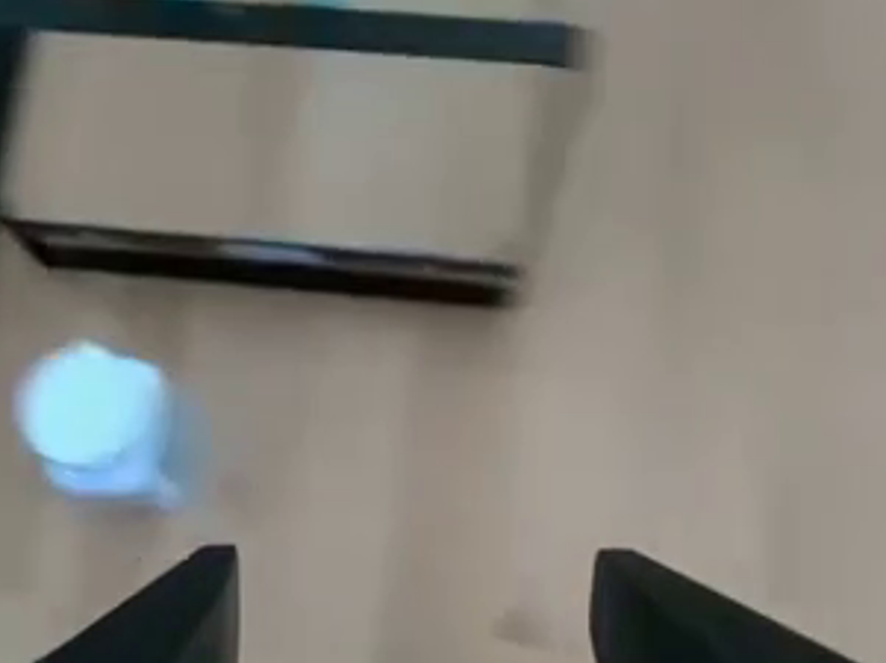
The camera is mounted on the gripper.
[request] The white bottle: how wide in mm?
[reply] about 52 mm
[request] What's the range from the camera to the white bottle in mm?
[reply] about 307 mm
